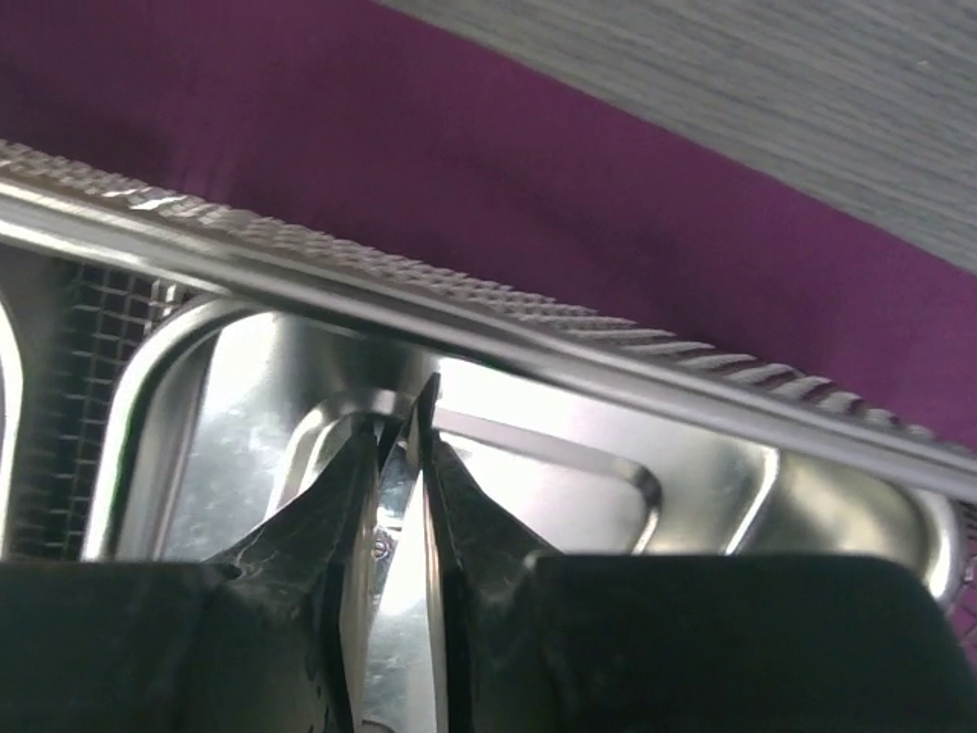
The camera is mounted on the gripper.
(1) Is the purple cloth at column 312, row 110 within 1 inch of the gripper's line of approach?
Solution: nope
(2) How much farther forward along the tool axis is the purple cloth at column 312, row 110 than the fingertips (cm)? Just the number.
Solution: 4.3
